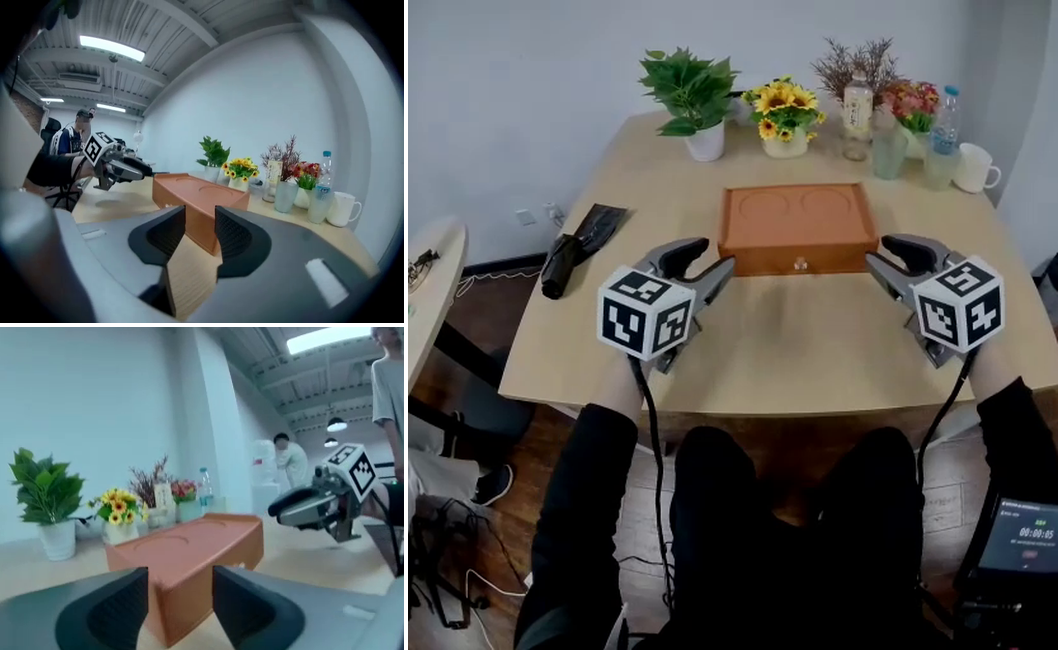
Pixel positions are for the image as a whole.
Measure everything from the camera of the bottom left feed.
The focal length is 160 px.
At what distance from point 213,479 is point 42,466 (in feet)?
3.381

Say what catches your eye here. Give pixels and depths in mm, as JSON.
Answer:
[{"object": "box", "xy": [202, 542], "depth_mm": 220}]

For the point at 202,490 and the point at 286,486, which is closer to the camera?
the point at 202,490

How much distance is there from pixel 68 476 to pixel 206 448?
99.3cm

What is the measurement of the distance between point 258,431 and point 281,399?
224.0 centimetres

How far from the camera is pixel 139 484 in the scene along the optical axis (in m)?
0.574

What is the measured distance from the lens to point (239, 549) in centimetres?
21.8

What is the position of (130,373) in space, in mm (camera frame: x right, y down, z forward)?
(-503, -856, 930)

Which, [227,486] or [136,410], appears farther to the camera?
[227,486]

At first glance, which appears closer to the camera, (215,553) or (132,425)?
(215,553)

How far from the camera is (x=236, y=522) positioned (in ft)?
1.016

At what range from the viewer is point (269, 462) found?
167.8 cm

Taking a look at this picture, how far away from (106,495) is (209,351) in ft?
5.683

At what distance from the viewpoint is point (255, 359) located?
8.290 ft

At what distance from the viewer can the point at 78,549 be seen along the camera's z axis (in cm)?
36.9

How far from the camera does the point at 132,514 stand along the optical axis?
0.402 meters

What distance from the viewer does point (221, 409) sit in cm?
131.0

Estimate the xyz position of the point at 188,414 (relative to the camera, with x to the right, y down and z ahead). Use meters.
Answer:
(-0.111, -0.649, 1.292)
